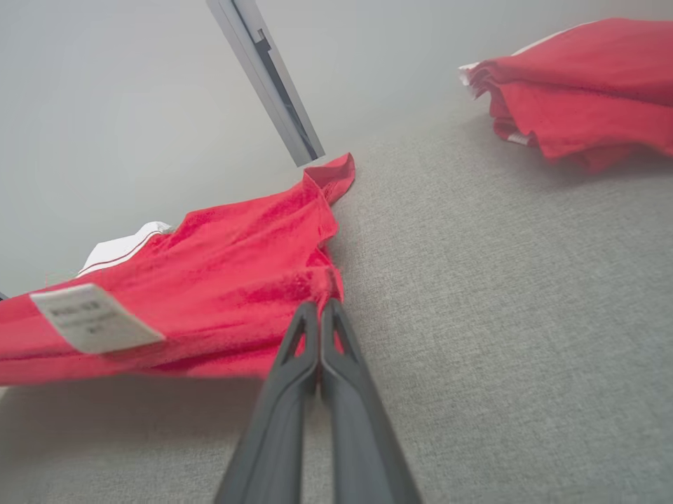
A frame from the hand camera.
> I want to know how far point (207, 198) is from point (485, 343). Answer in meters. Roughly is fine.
0.75
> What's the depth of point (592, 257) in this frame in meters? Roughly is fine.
0.18
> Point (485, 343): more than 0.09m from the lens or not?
Yes.
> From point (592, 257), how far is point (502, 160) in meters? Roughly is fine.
0.12
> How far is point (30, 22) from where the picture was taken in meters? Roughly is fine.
0.58
